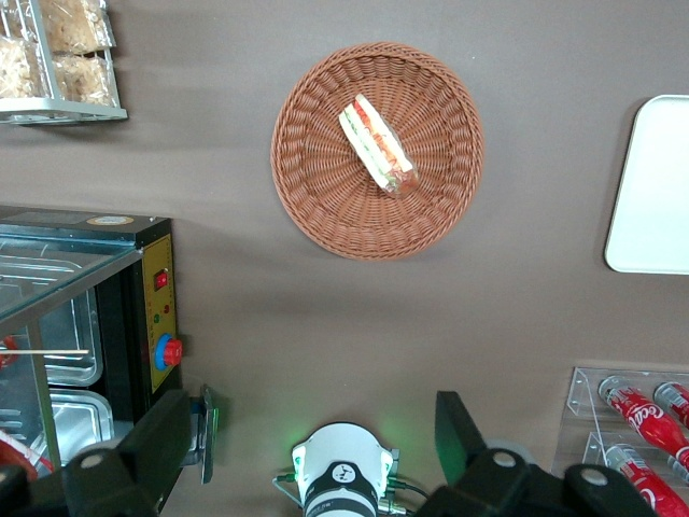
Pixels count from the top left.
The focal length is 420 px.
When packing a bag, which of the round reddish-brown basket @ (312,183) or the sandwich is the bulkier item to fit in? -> The round reddish-brown basket
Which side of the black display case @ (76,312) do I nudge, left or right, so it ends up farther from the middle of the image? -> Right
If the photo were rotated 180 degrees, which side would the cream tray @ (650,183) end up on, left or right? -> Left
